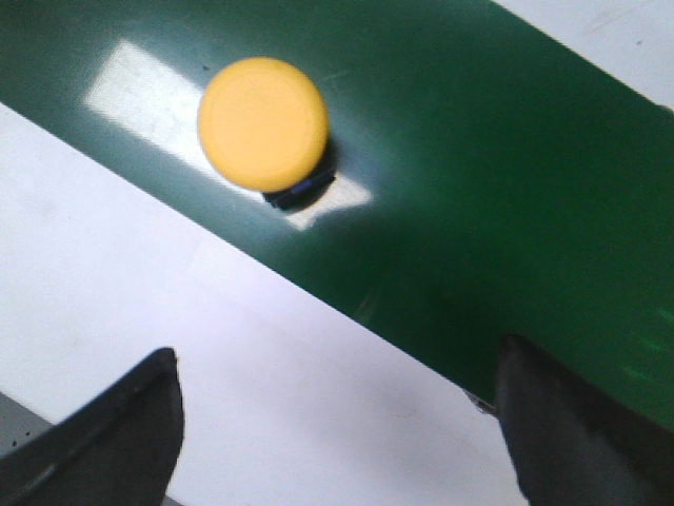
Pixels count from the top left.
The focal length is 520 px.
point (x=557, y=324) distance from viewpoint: 0.23 m.
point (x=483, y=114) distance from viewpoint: 0.22 m.
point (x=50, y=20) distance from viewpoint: 0.22 m.
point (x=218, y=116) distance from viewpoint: 0.15 m.
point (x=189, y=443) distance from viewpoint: 0.30 m.
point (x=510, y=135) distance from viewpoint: 0.22 m.
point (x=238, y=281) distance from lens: 0.30 m.
